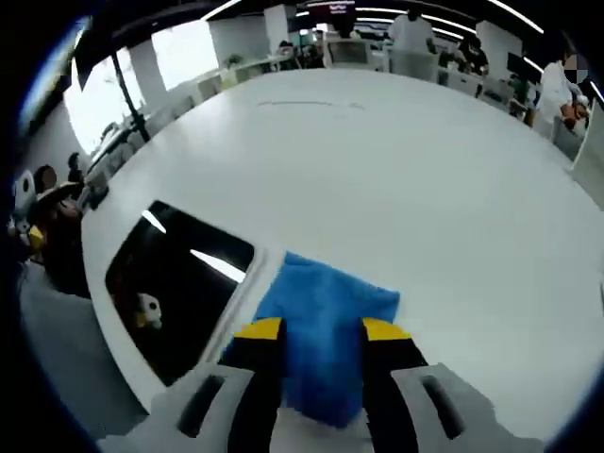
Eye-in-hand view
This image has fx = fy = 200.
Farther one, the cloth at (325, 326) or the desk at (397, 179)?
The desk, I'd say.

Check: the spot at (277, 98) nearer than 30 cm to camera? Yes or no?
No

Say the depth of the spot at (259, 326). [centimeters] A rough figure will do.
Somewhere near 10 cm.

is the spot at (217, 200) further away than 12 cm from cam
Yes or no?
Yes

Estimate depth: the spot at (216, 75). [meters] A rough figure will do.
It's 3.00 m away.

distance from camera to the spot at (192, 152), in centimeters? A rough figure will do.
The camera is 32 cm from the spot at (192, 152).

